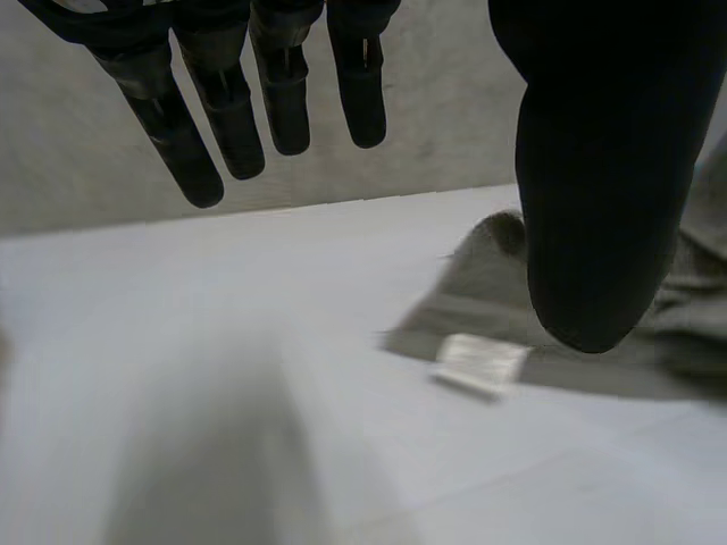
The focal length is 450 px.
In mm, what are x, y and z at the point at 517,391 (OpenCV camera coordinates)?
(98, 74, 285)

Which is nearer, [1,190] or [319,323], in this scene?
[319,323]

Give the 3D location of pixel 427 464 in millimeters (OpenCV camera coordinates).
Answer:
(33, 98, 231)

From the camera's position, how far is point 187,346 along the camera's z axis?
33.0cm

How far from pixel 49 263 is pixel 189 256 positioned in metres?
0.154

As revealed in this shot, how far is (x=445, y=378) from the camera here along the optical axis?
0.976 feet

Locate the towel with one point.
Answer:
[484, 244]

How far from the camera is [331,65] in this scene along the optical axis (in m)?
0.624

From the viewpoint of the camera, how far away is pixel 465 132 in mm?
734

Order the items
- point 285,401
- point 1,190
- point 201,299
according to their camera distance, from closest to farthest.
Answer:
point 285,401, point 201,299, point 1,190

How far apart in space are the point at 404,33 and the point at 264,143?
0.258m

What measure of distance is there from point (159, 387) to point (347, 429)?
0.421ft

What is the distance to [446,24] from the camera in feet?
2.150

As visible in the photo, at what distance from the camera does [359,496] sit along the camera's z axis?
21.3 cm

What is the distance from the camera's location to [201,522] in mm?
201

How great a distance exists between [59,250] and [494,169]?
26.19 inches

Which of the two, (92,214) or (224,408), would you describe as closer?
(224,408)

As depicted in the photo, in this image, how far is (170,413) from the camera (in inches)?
10.54
